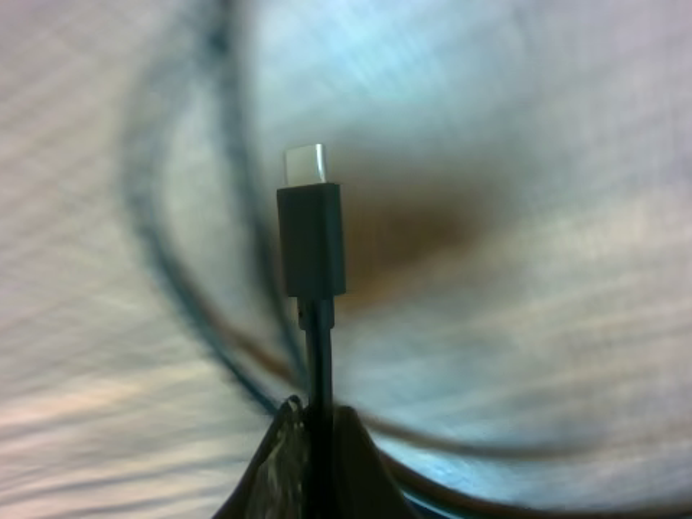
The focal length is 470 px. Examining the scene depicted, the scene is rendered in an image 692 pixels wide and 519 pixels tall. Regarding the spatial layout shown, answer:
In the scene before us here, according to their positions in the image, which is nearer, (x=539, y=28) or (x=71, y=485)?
(x=539, y=28)

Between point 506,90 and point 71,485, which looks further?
point 71,485

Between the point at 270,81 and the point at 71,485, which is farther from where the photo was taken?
the point at 71,485

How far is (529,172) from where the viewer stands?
109 millimetres

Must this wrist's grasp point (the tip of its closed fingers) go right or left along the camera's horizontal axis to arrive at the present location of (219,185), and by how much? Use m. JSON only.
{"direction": "left", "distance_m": 0.027}

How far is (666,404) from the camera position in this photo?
0.117 m

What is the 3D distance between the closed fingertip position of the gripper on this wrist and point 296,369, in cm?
2.8

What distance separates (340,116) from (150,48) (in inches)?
1.88

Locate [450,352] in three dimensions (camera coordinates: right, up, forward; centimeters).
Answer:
(2.6, -2.3, 11.8)

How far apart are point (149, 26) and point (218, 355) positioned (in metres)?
0.082

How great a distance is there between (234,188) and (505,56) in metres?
0.069

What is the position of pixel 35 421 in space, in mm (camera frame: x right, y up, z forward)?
(-88, -46, 128)

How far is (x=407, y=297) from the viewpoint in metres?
0.116

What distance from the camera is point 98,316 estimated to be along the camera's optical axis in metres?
0.121

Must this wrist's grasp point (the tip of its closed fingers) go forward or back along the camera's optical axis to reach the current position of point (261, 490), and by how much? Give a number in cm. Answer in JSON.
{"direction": "back", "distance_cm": 3.4}

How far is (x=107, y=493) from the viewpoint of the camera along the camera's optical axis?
0.131m

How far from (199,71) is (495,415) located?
0.112 meters

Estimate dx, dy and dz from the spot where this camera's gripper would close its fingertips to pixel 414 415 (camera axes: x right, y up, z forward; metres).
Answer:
(0.021, -0.006, 0.027)

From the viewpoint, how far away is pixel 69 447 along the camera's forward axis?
12.9 cm

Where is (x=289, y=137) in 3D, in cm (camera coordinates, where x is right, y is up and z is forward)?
(-1.3, 2.9, 11.0)

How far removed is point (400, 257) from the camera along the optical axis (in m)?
0.114

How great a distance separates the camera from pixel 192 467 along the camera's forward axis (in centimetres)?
12.8

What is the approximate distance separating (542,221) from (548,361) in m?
0.035

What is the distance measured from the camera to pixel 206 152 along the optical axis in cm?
11.2
